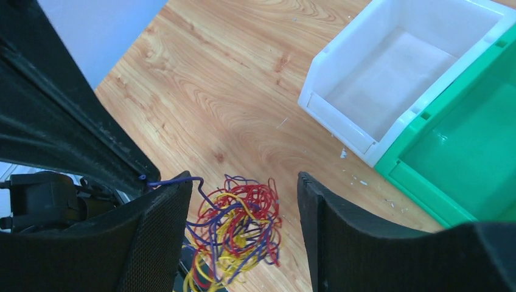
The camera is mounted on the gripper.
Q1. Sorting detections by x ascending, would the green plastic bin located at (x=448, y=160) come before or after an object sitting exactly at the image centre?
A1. after

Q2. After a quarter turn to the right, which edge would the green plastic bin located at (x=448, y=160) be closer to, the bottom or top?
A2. bottom

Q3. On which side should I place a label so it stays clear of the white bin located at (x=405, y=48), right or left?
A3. left

